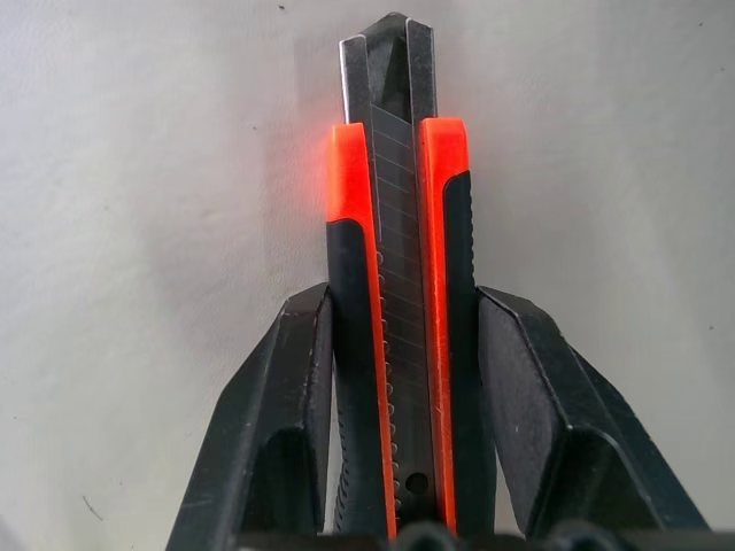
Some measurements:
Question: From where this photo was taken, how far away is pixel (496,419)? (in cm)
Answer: Roughly 8 centimetres.

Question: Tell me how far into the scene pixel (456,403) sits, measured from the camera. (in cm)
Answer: I'd estimate 9 centimetres.

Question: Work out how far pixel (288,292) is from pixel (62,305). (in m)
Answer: Looks like 0.05 metres.

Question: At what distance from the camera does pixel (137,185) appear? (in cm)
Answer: It's 10 centimetres away.

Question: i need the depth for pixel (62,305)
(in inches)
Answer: Looks like 4 inches.

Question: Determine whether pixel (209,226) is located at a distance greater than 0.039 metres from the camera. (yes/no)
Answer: Yes

